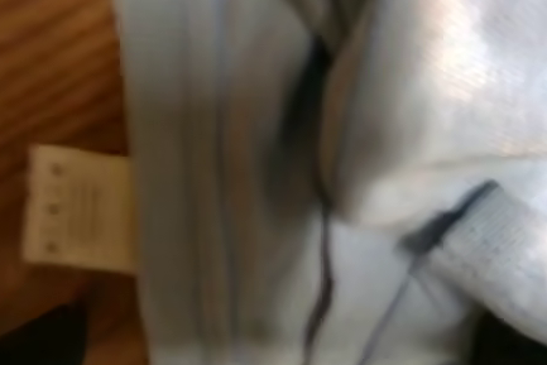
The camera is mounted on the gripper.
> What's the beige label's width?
~24 millimetres
